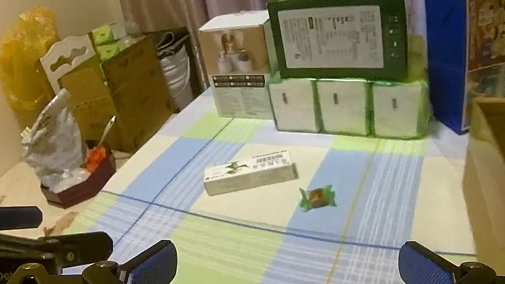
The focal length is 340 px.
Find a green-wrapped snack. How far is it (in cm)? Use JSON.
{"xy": [320, 197], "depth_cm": 43.1}
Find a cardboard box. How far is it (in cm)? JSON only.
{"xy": [345, 26], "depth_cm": 45.1}
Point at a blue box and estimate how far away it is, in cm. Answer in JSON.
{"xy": [492, 37], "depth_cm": 42.3}
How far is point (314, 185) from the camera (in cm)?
46.3
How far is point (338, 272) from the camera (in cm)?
34.3
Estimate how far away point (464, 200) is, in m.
0.388
